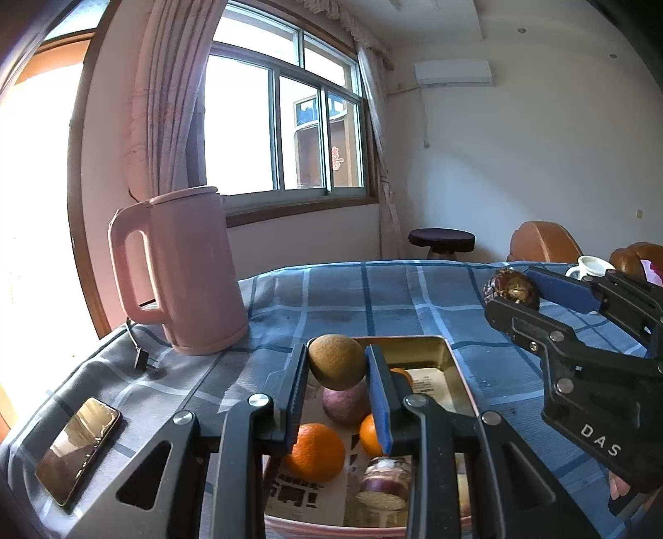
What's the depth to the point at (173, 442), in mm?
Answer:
52
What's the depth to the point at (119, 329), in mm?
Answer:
319
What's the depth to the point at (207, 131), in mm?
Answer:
974
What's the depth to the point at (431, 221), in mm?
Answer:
2465
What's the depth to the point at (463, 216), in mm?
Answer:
2257
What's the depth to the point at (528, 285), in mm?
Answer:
116
